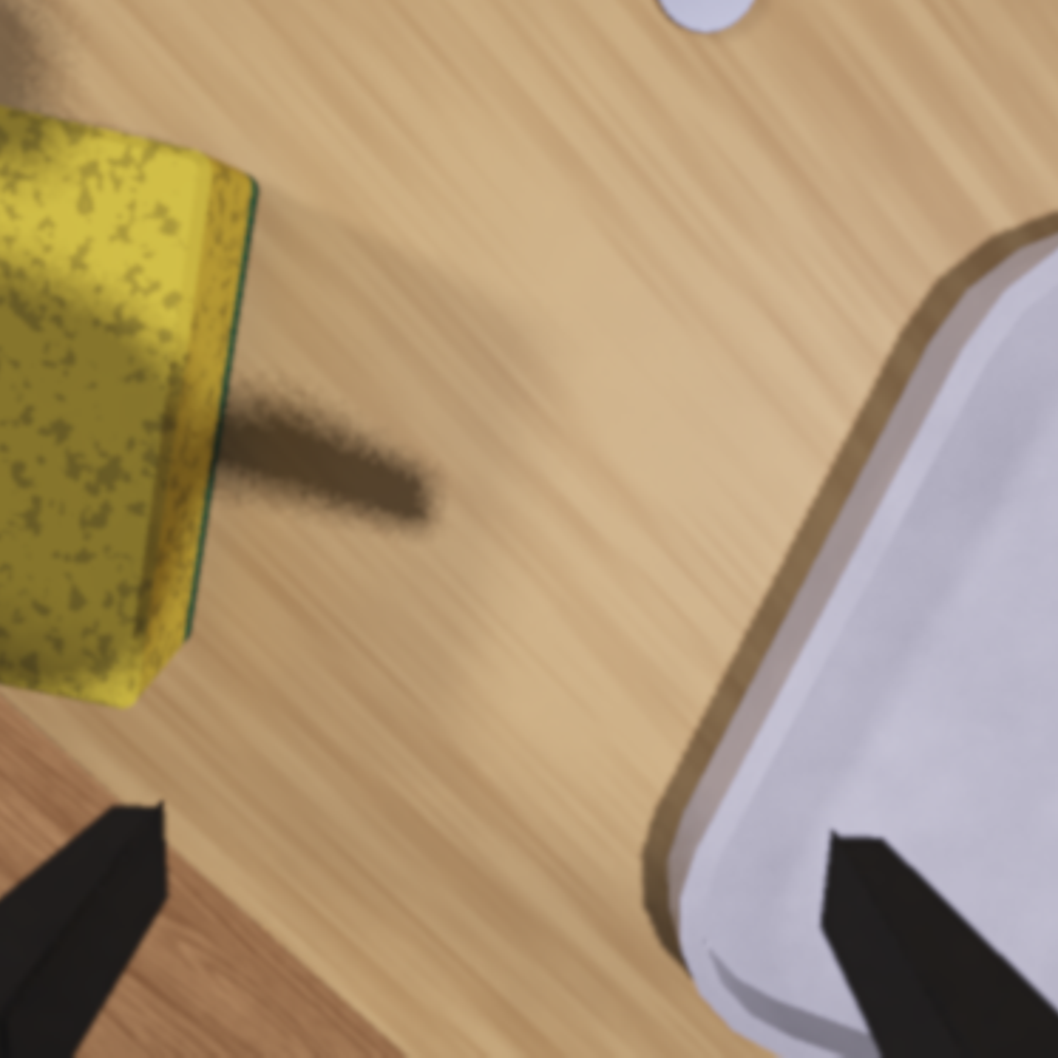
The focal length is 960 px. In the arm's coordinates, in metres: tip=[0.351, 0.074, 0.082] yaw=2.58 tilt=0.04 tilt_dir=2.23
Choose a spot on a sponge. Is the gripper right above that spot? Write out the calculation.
Sponge: at (4, 387)
Where the gripper would land: (490, 568)
Offset right in the picture ≈ -0.092 m
Offset up in the picture ≈ 0.044 m
Picture right, in the arm's axes = (cos(yaw), sin(yaw)) = (cos(2.58), sin(2.58)) = (-0.846, 0.533)
Picture up, in the arm's axes = (-sin(yaw), cos(yaw)) = (-0.533, -0.846)
Move = offset right × picture right + offset up × picture up = -0.092 × (-0.846, 0.533) + 0.044 × (-0.533, -0.846) = (0.054, -0.086) m
Target = tip + move = (0.351, 0.074) + (0.054, -0.086) = (0.405, -0.012) m
Length of the move = √(0.054² + (-0.086)²) = 0.102 m
Lined up (within 0.02 m)? 0.102 ≥ 0.02, so no
